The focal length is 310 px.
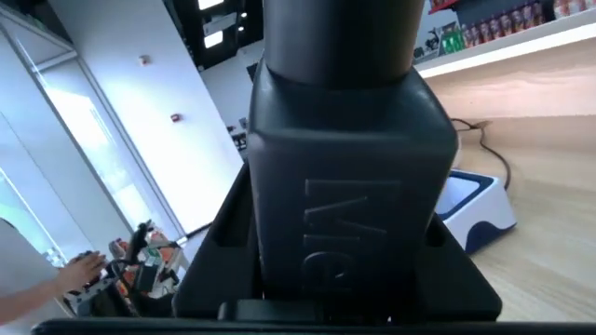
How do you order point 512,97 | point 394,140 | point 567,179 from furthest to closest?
point 512,97
point 567,179
point 394,140

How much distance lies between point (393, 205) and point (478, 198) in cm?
35.7

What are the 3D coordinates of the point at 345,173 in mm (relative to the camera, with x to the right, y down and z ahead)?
(9, 1, 54)

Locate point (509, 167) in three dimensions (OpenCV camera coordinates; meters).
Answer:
(0.354, -0.005, 0.495)

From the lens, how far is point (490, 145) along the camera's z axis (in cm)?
60.3

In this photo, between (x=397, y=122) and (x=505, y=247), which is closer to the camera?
(x=397, y=122)

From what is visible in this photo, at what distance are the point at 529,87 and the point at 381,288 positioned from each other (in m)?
0.745

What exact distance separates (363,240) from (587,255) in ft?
1.183

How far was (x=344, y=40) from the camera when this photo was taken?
0.053 meters

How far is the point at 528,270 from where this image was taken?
307 millimetres

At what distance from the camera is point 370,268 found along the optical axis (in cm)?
7.0

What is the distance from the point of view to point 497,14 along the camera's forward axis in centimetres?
204.0

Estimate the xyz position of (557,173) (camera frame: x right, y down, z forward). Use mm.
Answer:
(374, 4, 428)

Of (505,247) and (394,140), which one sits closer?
(394,140)

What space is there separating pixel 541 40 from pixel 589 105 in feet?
0.536

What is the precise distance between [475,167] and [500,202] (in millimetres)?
208

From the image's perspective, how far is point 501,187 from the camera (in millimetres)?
361

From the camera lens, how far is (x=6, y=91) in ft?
7.279

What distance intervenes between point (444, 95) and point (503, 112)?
0.186 m

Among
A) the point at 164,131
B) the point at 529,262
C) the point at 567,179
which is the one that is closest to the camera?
the point at 529,262

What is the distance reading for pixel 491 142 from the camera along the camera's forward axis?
614mm

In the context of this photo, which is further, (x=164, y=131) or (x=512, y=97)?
(x=164, y=131)

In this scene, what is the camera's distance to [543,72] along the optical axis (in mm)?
576
